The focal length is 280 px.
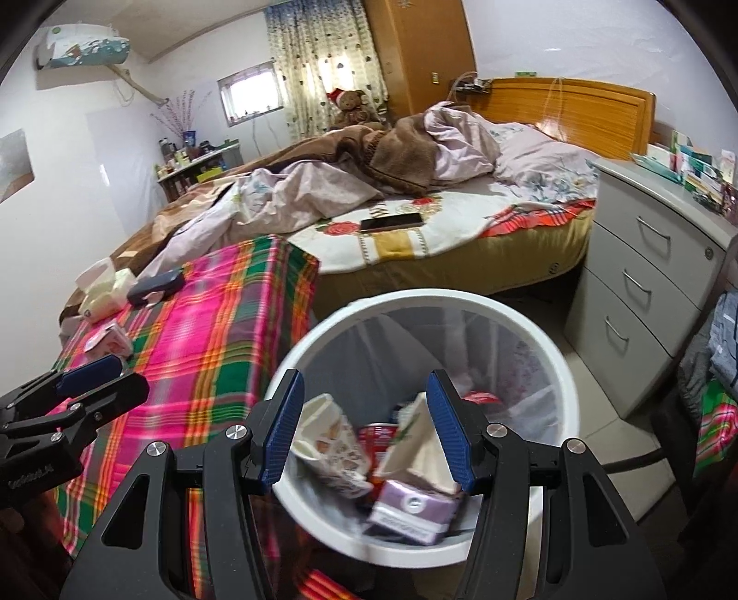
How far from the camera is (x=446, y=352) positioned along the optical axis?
296 mm

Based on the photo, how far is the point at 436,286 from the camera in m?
0.63

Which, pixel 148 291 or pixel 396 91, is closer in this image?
pixel 148 291

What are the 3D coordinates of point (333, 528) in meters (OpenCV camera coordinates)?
(-0.016, 0.129, 0.127)

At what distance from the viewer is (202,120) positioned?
1.96 metres

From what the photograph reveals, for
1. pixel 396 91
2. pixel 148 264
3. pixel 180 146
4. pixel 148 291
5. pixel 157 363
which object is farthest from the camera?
pixel 180 146

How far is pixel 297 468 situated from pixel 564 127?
4.437 feet

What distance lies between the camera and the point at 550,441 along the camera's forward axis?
15.3 cm

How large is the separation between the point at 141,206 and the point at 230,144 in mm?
1007

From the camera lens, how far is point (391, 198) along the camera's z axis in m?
0.83

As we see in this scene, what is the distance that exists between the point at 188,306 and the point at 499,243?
24.49 inches

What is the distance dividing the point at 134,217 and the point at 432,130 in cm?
212.6

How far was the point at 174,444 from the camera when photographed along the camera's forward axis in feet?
0.63

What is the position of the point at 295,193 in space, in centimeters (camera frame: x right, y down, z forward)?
(-18.6, -31.9, 74.9)

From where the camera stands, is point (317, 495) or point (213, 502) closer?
point (213, 502)

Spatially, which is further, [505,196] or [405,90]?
[405,90]

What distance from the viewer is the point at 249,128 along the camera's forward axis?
2.13 metres

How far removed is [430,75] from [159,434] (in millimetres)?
2127

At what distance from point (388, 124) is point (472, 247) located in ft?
7.16

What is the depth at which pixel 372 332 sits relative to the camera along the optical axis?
28.5 centimetres

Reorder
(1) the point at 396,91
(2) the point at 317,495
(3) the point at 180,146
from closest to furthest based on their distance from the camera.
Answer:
(2) the point at 317,495 < (1) the point at 396,91 < (3) the point at 180,146

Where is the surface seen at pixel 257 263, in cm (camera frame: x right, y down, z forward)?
(-15.7, -6.4, 40.7)

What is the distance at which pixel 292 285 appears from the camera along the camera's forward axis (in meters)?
0.44
